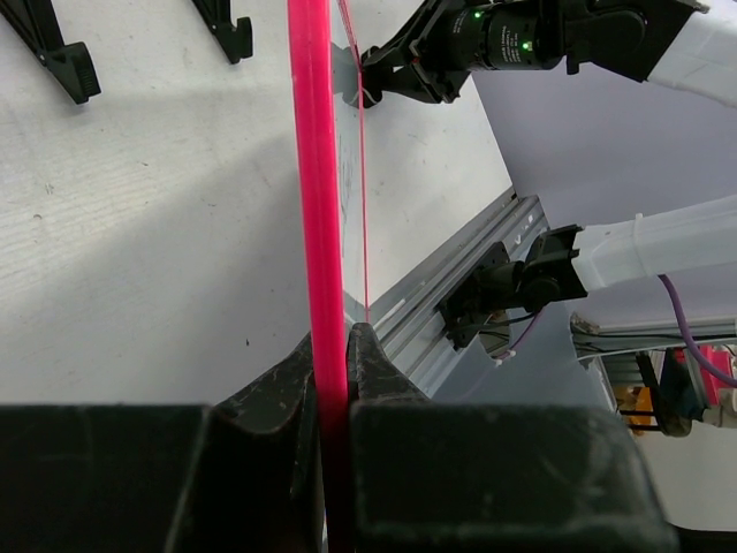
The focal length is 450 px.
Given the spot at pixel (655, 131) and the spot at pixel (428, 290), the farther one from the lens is the spot at pixel (655, 131).
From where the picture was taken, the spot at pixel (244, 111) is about 15.8 inches away.
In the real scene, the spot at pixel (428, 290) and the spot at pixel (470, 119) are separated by 12.4 inches, point to point.
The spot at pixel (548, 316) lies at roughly 31.6 inches from the camera.
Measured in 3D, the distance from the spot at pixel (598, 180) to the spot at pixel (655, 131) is 4.2 inches.
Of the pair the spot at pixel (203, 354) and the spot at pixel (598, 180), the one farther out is the spot at pixel (598, 180).
